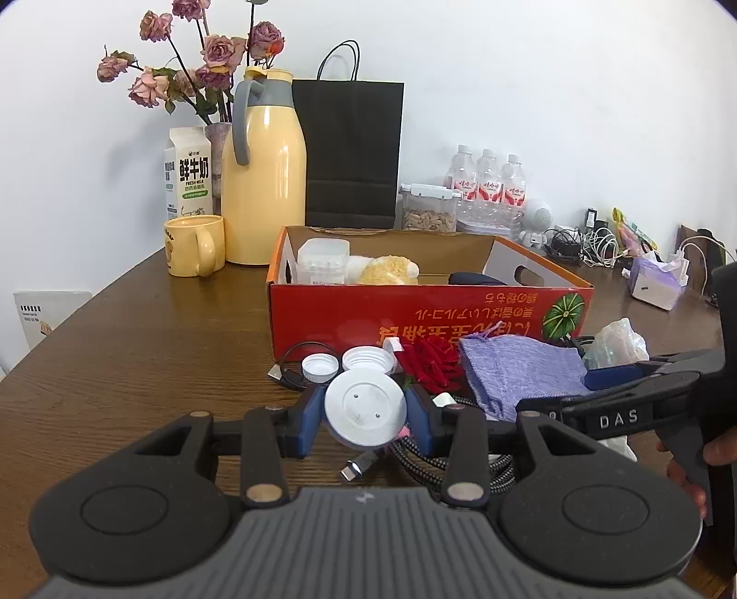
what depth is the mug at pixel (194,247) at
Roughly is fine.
43 cm
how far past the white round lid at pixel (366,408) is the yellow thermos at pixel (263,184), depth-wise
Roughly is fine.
33 cm
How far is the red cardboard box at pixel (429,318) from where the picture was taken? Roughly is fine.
29 cm
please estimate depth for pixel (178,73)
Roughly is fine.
47 cm
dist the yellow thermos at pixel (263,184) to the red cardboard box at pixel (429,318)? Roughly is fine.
33 cm
